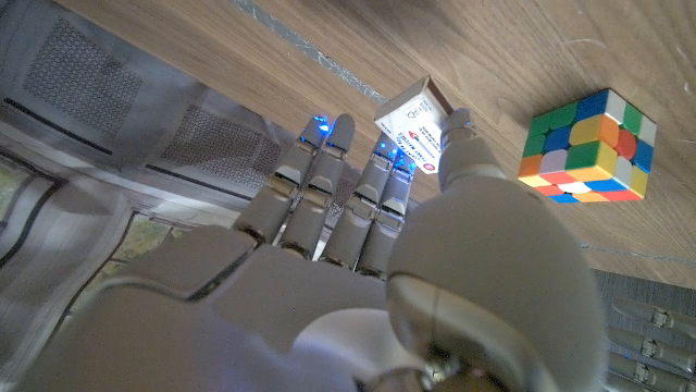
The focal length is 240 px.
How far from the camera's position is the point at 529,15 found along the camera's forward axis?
0.143 metres

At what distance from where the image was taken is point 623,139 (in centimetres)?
16.8

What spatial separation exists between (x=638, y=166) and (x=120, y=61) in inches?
25.04

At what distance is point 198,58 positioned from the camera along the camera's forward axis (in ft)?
1.122

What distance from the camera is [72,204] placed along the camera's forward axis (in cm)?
34.3

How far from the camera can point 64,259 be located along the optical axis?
0.329 m

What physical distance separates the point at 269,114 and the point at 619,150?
1.486 ft

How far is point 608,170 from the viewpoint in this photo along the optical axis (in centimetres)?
16.1

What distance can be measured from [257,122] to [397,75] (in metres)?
0.326

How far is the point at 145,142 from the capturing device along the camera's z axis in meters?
0.389

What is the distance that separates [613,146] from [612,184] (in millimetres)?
24

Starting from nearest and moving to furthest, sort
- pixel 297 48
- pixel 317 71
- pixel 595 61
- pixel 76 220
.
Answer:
pixel 595 61 < pixel 297 48 < pixel 317 71 < pixel 76 220

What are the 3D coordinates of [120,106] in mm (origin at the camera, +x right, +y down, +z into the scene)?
(-371, -146, 387)

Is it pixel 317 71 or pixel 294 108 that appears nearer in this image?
pixel 317 71

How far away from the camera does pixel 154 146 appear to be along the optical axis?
39.1 centimetres

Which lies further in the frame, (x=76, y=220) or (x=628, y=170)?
(x=76, y=220)

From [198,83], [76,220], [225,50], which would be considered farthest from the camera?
[198,83]

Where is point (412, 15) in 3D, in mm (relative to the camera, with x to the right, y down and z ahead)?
(43, -123, 170)

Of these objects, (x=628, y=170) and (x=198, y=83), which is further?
(x=198, y=83)

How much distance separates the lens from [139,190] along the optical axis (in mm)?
376

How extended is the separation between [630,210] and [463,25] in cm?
33.0

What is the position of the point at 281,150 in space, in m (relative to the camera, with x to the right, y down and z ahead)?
(-0.139, -0.097, 0.473)

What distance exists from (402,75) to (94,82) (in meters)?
0.473
